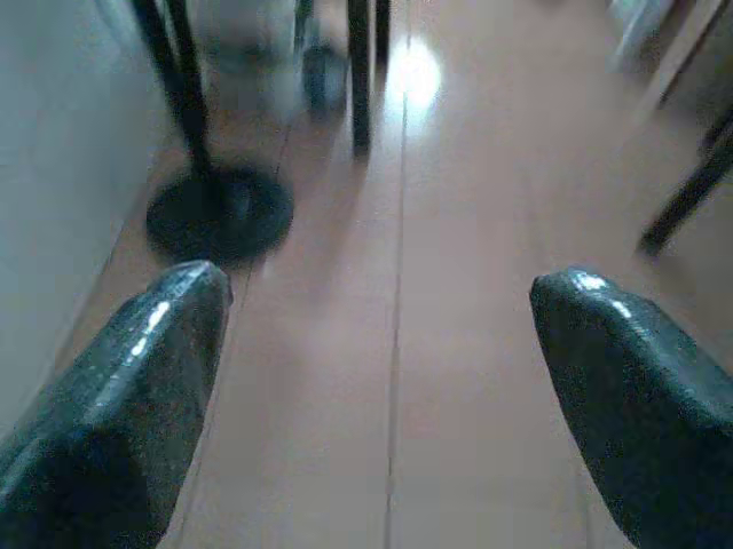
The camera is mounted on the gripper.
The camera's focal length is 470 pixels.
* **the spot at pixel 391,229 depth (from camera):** 34.8 in
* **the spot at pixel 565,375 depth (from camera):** 3.4 in
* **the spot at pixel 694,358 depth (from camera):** 2.4 in
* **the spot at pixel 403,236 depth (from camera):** 34.5 in
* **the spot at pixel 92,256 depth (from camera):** 30.5 in
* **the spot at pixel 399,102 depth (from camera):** 43.6 in
